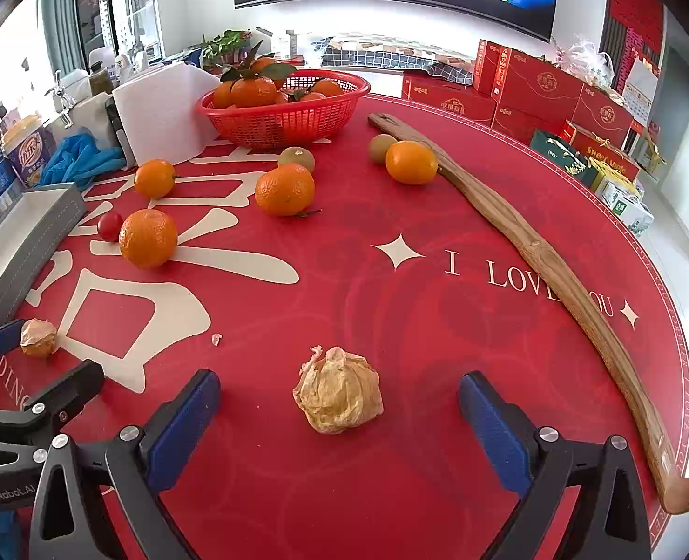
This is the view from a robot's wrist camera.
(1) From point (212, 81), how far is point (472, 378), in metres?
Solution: approx. 0.355m
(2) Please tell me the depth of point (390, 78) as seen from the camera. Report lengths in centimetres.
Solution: approx. 116.4cm
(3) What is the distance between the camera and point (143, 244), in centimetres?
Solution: approx. 13.0cm
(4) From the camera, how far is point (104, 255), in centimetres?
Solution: approx. 15.7cm
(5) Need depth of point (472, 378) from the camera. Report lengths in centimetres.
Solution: approx. 10.0cm
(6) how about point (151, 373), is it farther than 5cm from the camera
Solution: yes
